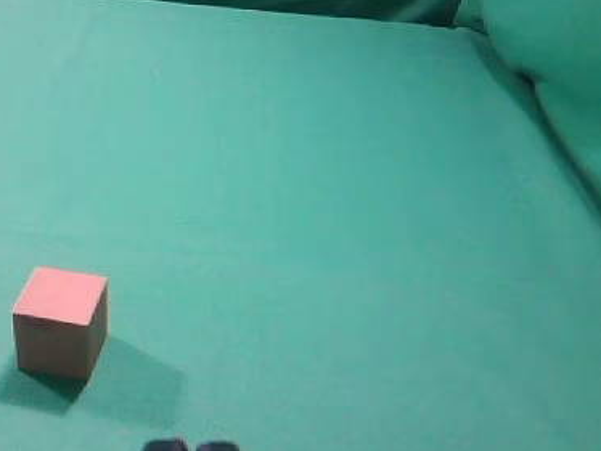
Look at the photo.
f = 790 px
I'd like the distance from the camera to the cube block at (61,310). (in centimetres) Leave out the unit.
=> 30.6
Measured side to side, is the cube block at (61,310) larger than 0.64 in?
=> Yes.
